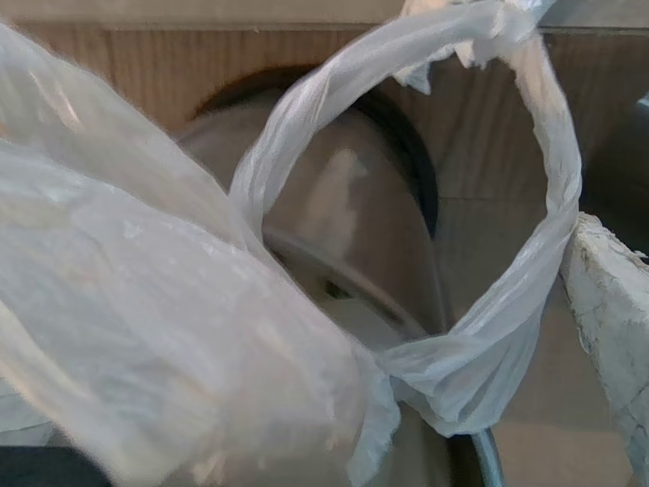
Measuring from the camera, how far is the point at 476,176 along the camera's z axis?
0.418 m

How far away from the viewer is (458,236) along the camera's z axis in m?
0.434

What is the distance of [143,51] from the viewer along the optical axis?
41.1cm

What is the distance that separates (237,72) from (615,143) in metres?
0.318

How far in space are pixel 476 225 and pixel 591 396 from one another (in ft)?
0.685

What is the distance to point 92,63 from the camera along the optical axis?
1.373ft

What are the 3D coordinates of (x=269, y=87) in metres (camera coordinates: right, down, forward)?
(-0.046, -0.130, 0.402)

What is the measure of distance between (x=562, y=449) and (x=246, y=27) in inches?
19.57

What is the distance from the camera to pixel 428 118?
406 mm

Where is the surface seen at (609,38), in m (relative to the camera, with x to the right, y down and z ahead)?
(0.223, -0.160, 0.374)

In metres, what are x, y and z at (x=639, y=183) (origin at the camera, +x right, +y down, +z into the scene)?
(0.256, -0.049, 0.388)

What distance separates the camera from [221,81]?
1.348 feet

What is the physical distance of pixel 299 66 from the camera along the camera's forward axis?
400 mm

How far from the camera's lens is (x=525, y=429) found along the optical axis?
475 millimetres

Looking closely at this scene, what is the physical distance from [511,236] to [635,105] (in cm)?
14.1

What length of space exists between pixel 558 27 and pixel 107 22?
0.370 metres

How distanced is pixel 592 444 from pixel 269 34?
1.612ft

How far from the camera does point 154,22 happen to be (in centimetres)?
40.3
